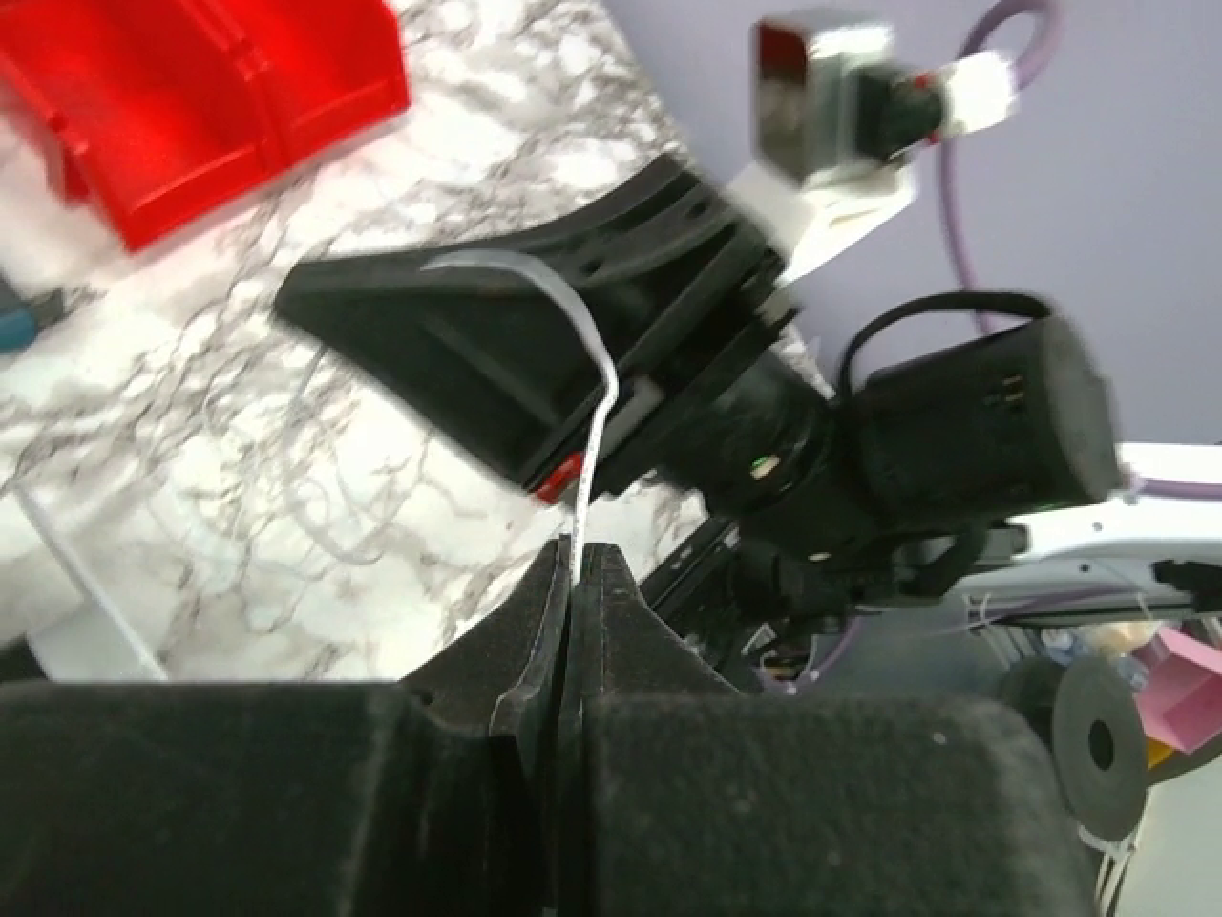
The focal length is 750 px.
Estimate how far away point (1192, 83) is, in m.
0.545
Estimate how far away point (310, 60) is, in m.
0.560
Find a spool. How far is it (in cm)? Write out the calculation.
Pixel: (1079, 707)
Edge pixels: (1042, 657), (1141, 818)
Apparent size = sqrt((1141 - 1042)^2 + (818 - 657)^2) = 189 px
True size ≈ 21.8 cm
Distance = focal length * true size / apparent size = 750 * 21.8 / 189 = 86.5 cm
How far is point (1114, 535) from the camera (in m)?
0.317
